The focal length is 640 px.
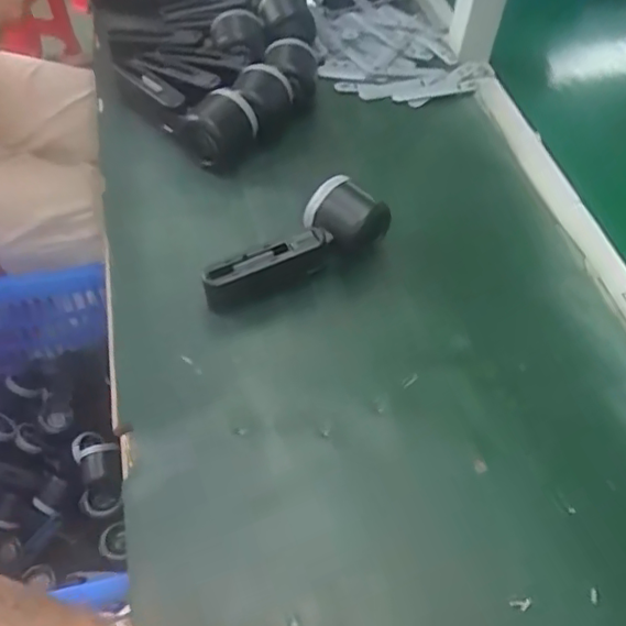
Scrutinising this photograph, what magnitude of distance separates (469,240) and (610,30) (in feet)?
2.526

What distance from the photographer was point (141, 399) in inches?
18.25

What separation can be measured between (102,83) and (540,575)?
59.8cm

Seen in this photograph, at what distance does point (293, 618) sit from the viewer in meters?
0.384

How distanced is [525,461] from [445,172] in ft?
1.043

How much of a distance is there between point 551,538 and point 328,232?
27.5 cm

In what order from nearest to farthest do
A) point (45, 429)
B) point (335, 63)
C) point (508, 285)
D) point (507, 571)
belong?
point (507, 571), point (508, 285), point (335, 63), point (45, 429)

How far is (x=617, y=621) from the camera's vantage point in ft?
1.283

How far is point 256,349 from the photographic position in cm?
49.9

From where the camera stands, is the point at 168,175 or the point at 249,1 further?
the point at 249,1

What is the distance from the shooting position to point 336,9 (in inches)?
31.55

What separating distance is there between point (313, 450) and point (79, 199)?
0.633m

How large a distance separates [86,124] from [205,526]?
2.379 ft

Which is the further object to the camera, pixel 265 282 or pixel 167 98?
pixel 167 98

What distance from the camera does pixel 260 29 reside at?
2.291ft

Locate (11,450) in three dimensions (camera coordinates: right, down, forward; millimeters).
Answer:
(-485, 221, 1028)

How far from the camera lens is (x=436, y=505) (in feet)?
1.406

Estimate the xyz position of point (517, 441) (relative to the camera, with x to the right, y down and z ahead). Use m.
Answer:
(0.146, 0.092, 0.456)

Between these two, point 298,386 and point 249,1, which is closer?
point 298,386

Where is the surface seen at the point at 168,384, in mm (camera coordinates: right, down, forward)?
(-107, 53, 475)

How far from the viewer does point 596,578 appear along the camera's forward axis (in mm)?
406

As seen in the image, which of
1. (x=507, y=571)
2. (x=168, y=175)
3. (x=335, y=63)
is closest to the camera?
(x=507, y=571)

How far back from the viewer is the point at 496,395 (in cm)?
48.0
